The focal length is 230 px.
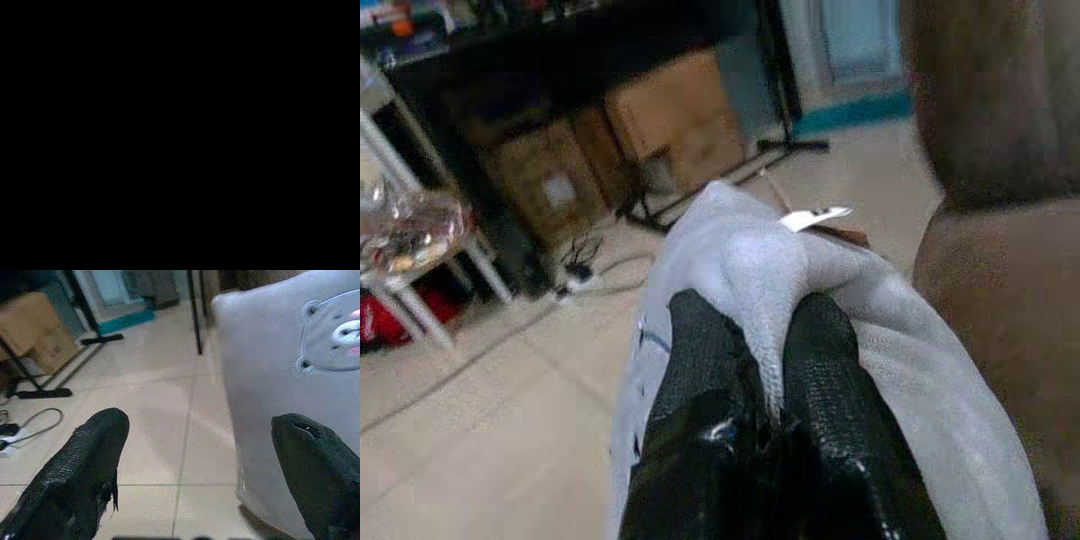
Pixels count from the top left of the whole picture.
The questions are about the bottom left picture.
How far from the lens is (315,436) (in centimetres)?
7.4

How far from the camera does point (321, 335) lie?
0.789 ft

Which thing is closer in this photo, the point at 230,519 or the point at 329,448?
the point at 329,448

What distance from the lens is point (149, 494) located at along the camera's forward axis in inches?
26.16

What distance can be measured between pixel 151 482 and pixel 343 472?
2.230 feet

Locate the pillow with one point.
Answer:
(292,382)

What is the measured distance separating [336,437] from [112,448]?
0.243 ft

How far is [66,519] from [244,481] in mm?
424

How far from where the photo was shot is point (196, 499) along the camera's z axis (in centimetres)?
62.0

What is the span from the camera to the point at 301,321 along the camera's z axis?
0.25 m

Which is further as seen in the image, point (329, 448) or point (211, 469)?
point (211, 469)

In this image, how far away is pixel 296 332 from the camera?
259 mm

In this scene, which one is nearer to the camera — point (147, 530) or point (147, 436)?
point (147, 530)

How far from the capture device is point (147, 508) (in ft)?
2.07

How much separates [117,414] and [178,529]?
1.875 ft

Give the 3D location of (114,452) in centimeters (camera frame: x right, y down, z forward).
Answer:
(-2.5, 1.7, 8.2)

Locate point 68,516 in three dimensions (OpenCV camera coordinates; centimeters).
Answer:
(-3.1, 3.0, 6.0)

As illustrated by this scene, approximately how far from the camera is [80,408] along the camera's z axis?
1.06m
